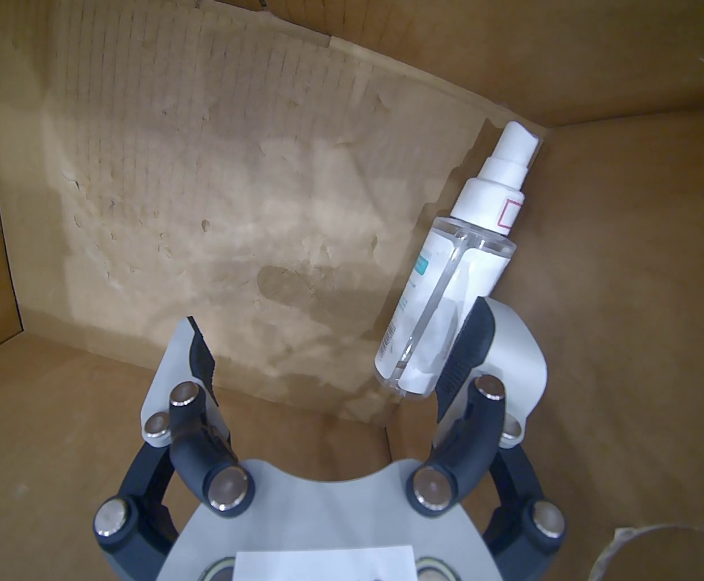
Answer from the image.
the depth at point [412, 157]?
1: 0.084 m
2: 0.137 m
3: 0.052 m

2

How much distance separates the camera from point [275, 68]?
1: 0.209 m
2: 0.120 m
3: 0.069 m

2

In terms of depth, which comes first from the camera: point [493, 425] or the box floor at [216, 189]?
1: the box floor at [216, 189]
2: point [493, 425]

2

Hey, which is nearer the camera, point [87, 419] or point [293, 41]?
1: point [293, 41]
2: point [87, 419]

1

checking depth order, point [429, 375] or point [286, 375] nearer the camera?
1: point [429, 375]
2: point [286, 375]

1

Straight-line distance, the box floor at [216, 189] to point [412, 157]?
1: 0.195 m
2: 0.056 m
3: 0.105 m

3

